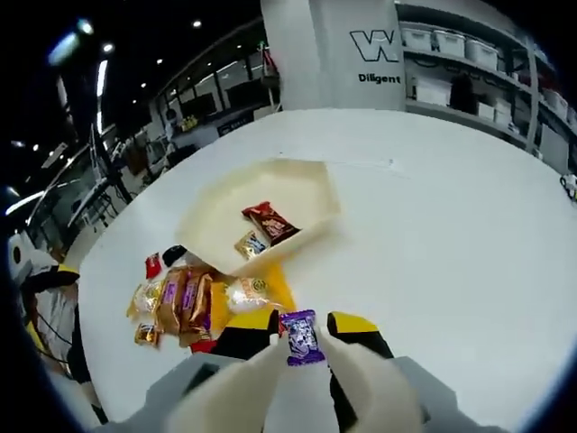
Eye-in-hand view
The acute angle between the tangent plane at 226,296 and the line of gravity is 79 deg.
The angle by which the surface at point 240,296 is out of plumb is 78 deg.
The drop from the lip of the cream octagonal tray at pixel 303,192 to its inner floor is 27 mm.
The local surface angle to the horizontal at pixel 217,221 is 2 deg.
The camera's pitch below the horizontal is 39 deg.
